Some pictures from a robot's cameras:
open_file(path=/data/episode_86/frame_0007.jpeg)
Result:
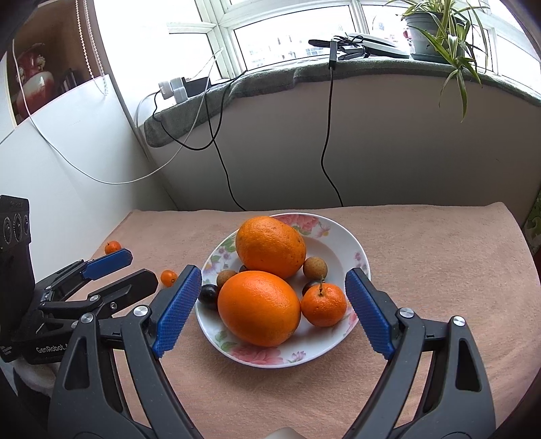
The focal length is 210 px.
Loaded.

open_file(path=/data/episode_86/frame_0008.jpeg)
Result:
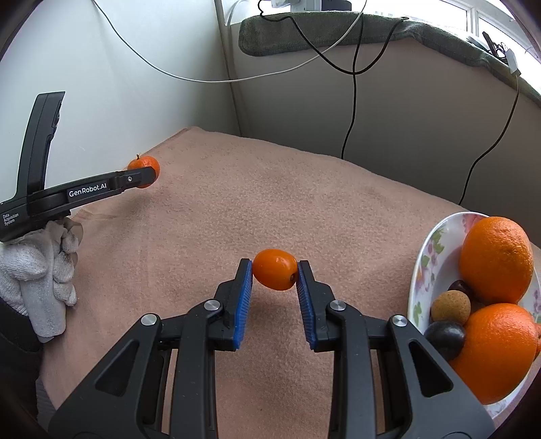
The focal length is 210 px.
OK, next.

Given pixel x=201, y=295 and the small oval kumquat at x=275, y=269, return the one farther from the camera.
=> pixel x=201, y=295
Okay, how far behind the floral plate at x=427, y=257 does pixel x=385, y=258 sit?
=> 1.3 in
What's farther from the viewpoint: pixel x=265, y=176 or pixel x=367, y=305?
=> pixel x=265, y=176
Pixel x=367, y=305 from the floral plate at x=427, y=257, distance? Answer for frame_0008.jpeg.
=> 2.1 in
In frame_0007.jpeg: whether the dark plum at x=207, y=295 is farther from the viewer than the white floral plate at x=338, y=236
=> no
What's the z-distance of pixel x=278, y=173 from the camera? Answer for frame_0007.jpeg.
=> 17.2 in
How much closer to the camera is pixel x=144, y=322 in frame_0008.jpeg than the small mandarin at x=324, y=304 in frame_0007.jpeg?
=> 3.2 in
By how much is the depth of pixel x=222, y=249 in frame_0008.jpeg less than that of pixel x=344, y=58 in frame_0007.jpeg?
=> 4.9 in
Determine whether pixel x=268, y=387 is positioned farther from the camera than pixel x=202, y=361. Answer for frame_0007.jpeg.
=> no
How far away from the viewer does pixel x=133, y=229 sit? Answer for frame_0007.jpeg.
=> 16.0 in
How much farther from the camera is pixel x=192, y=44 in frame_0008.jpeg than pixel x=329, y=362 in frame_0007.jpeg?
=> 4.9 in
